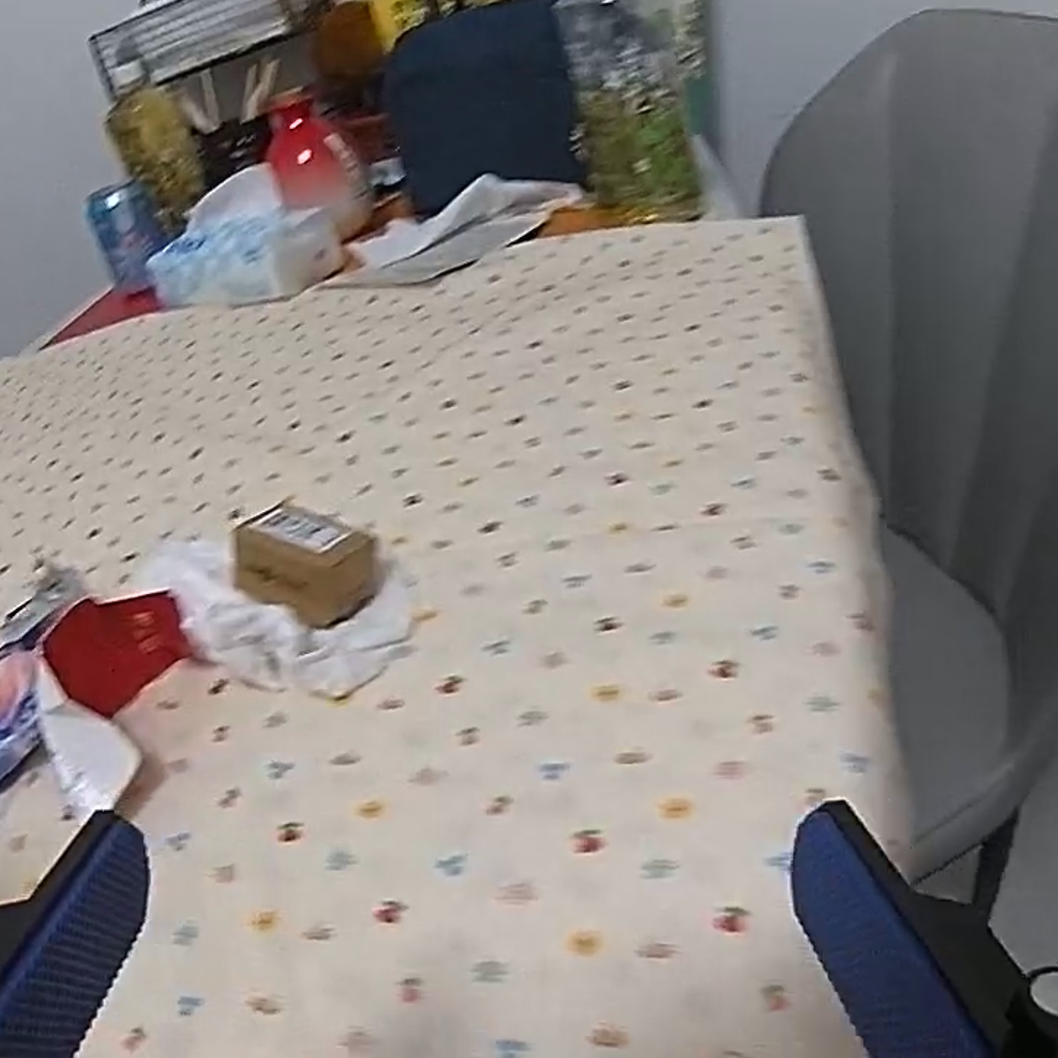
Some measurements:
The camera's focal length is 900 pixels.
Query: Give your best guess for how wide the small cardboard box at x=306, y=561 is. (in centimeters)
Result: 3.7cm
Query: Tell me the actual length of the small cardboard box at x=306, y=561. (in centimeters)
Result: 5.6cm
